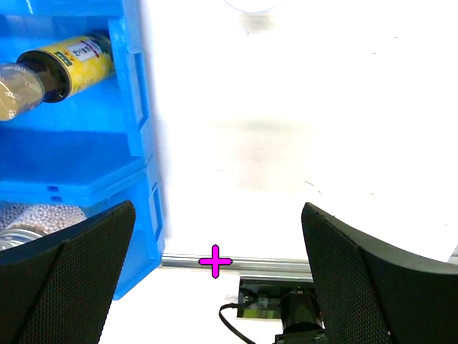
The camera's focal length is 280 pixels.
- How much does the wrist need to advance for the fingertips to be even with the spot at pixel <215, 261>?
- About 9.6 cm.
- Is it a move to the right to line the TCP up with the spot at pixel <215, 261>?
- Nope.
